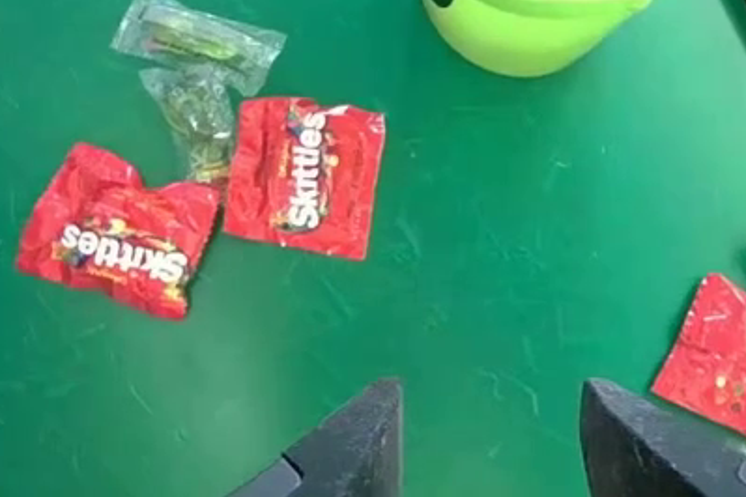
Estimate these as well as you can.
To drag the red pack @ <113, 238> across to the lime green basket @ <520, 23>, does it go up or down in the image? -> up
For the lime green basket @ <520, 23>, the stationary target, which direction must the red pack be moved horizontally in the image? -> right
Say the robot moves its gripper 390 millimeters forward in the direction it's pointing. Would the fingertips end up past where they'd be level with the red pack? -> yes
